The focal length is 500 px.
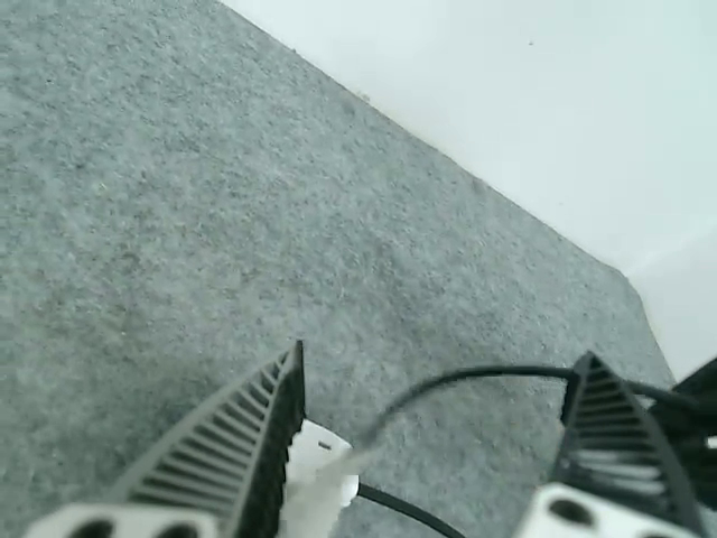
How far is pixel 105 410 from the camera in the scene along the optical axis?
0.584ft

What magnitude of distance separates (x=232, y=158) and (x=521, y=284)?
0.30m

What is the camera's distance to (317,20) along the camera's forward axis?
0.41 m

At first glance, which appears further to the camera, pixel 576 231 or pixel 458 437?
pixel 576 231

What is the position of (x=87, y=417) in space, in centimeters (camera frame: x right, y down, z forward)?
(-9.2, 5.0, 17.3)

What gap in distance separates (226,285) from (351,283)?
0.287 ft

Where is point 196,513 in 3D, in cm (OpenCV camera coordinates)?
(-2.3, 3.5, 7.3)

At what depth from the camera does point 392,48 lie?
0.43m

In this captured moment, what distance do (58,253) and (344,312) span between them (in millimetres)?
146

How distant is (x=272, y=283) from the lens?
264 millimetres

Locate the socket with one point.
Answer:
(318, 485)

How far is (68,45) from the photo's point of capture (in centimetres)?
25.9

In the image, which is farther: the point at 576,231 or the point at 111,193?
the point at 576,231

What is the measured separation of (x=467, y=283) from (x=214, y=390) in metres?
0.25

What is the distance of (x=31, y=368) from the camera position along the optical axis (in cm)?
16.9

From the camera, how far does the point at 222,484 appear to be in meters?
0.08

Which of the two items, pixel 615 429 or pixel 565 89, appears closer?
pixel 615 429

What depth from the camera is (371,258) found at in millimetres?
336
